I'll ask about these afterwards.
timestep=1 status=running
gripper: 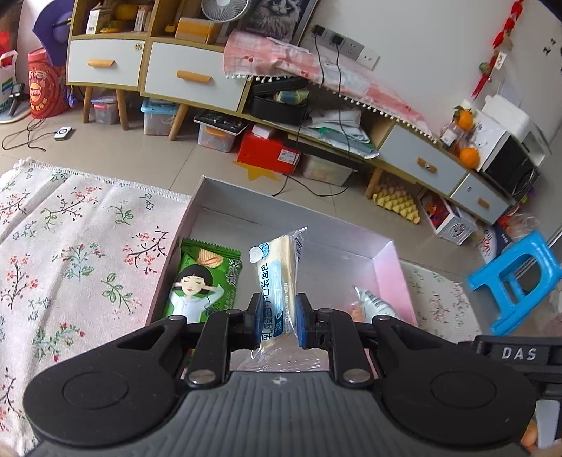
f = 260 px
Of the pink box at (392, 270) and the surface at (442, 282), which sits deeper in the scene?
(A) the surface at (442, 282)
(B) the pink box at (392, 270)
(A) the surface at (442, 282)
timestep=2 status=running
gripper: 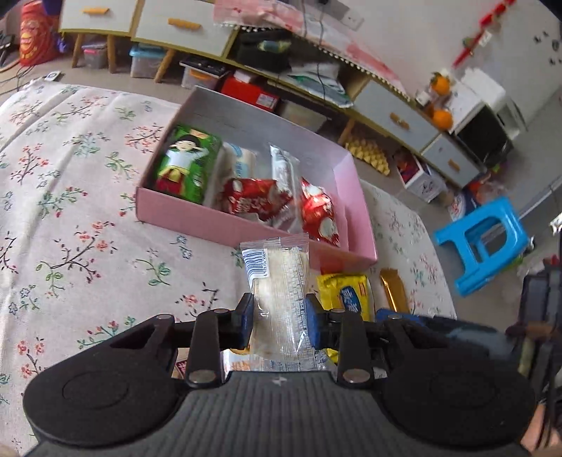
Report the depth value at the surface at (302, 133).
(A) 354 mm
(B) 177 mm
(A) 354 mm
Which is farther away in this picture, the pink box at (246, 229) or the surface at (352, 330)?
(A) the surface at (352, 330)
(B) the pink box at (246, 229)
(B) the pink box at (246, 229)
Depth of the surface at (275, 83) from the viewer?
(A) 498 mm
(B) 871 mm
(B) 871 mm
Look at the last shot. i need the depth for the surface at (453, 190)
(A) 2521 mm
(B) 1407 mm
(B) 1407 mm
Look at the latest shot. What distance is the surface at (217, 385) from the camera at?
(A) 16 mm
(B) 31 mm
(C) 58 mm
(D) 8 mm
(C) 58 mm
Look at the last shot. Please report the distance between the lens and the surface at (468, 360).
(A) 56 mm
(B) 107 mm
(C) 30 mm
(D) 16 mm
(A) 56 mm
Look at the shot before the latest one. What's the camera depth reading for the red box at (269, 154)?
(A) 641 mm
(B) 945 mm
(B) 945 mm
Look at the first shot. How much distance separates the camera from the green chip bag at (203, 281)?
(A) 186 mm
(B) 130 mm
(A) 186 mm
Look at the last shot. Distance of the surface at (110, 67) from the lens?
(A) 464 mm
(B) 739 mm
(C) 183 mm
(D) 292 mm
(B) 739 mm
